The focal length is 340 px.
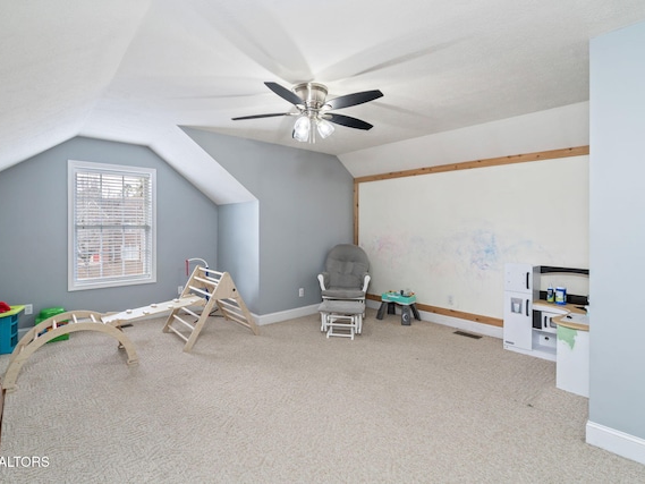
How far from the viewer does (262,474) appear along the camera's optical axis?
1859 millimetres

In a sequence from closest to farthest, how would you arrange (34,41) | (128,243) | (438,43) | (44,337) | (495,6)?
(34,41), (495,6), (438,43), (44,337), (128,243)

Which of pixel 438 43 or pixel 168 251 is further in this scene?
pixel 168 251

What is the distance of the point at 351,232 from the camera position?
19.4ft

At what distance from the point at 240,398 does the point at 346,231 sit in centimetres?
359

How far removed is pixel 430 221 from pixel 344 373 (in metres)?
2.70

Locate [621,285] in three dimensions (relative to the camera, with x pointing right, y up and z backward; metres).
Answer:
(1.77, -0.26, -2.09)

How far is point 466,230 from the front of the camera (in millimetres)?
4603

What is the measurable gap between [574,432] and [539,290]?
1933mm

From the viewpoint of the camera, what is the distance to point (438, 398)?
2.74 meters

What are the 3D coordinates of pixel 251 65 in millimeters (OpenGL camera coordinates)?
(-513, 1261, -2407)

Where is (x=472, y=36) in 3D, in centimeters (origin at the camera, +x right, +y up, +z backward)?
(91, 126, -213)

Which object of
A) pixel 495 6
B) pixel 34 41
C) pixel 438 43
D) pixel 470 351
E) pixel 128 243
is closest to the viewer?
pixel 34 41

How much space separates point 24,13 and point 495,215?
4546 mm

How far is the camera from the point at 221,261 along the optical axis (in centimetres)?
545

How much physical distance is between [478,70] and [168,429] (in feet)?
11.1

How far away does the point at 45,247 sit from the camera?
4005mm

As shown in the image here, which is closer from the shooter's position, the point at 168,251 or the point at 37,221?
the point at 37,221

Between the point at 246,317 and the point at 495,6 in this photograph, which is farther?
the point at 246,317

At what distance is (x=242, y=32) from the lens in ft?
6.59

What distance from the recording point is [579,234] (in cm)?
373

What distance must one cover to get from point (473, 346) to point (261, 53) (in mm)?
3669

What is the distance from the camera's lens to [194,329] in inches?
146
